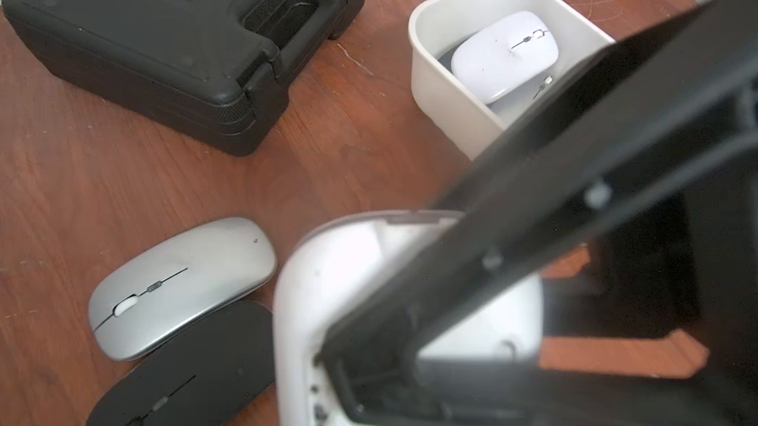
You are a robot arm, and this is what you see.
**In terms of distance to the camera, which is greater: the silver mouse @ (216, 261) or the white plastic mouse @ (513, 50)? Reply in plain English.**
My answer is the white plastic mouse.

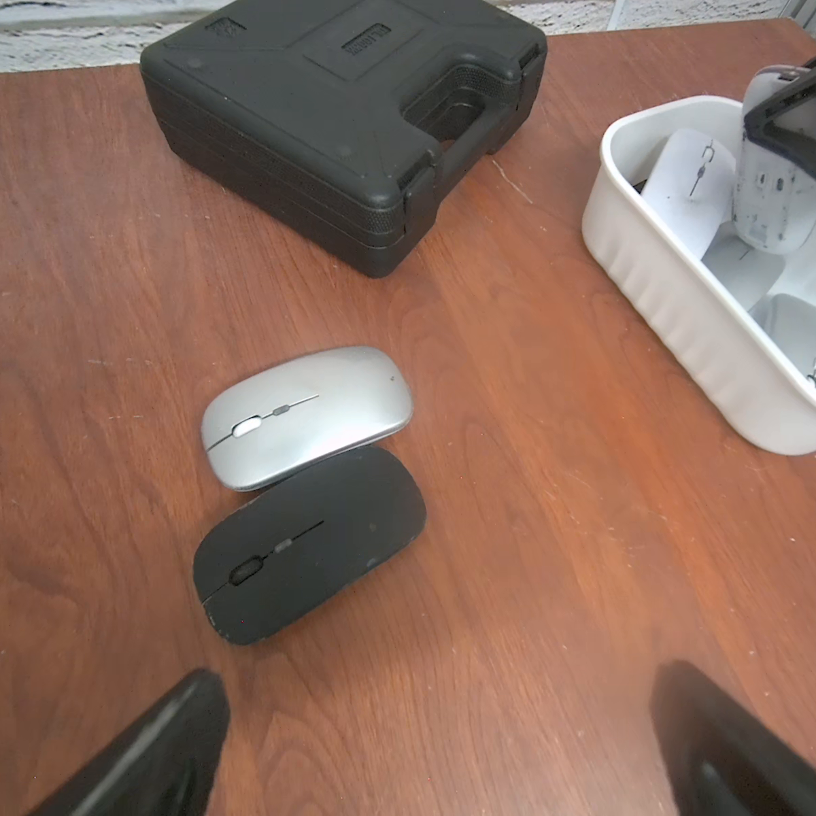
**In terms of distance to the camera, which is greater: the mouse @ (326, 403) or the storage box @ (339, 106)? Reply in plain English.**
My answer is the storage box.

